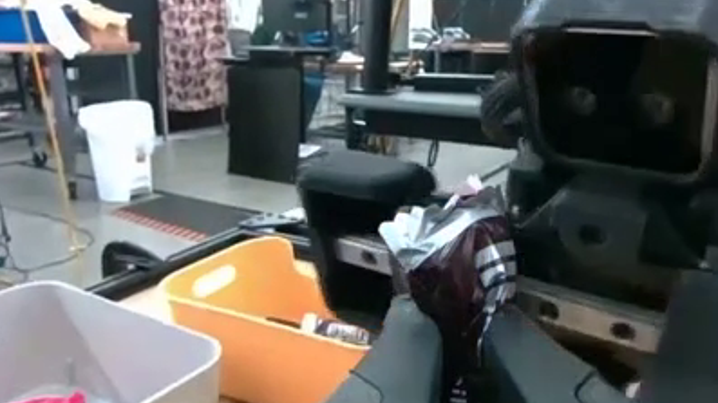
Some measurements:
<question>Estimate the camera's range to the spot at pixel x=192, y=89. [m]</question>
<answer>5.92 meters</answer>
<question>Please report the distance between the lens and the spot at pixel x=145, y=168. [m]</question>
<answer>4.09 meters</answer>
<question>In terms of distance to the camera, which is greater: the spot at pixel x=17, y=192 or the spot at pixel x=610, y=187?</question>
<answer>The spot at pixel x=17, y=192</answer>
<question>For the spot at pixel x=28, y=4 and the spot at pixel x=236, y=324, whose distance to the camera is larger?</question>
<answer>The spot at pixel x=28, y=4</answer>
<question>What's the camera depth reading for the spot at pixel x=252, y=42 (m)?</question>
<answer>4.50 meters</answer>
